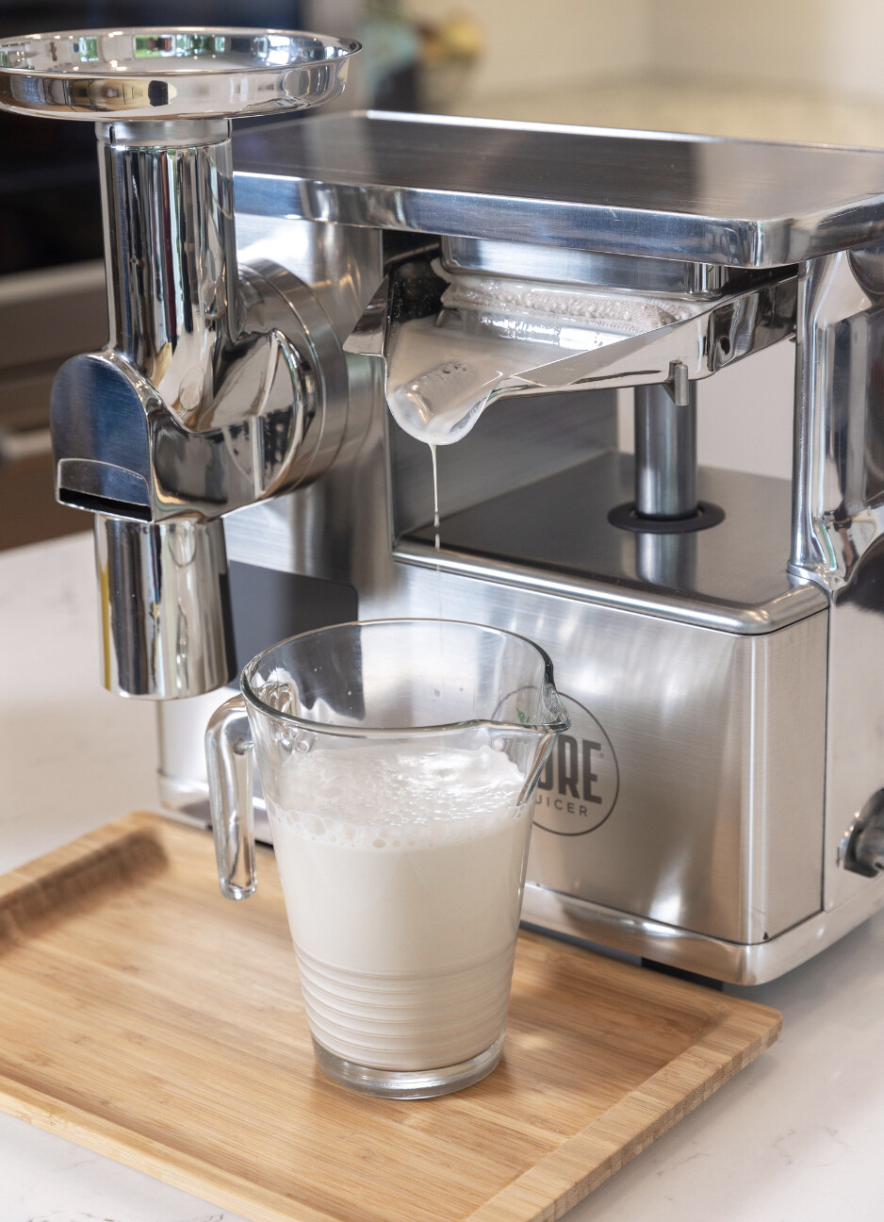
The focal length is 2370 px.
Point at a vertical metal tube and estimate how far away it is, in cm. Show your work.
Location: (171, 252)
Opposite edges: (161, 123), (186, 423)
Apparent size = sqrt((186 - 161)^2 + (423 - 123)^2) = 301 px
Real size: about 12.9 cm
Depth = focal length * real size / apparent size = 2370 * 12.9 / 301 = 101.6 cm
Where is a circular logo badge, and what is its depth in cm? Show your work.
Location: (578, 777)
Opposite edges: (566, 834), (589, 710)
Apparent size = sqrt((589 - 566)^2 + (834 - 710)^2) = 126 px
Real size: about 5.7 cm
Depth = focal length * real size / apparent size = 2370 * 5.7 / 126 = 107.2 cm
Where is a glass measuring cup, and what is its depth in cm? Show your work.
Location: (393, 833)
Opposite edges: (379, 619), (408, 1097)
Apparent size = sqrt((408 - 379)^2 + (1097 - 619)^2) = 479 px
Real size: about 19.6 cm
Depth = focal length * real size / apparent size = 2370 * 19.6 / 479 = 97.0 cm
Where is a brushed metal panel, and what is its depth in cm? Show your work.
Location: (679, 756)
Opposite edges: (422, 569), (810, 911)
Apparent size = sqrt((810 - 422)^2 + (911 - 569)^2) = 517 px
Real size: about 22.3 cm
Depth = focal length * real size / apparent size = 2370 * 22.3 / 517 = 102.2 cm
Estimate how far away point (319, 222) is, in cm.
106.7
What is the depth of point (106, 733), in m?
1.327
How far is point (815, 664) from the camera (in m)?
1.011
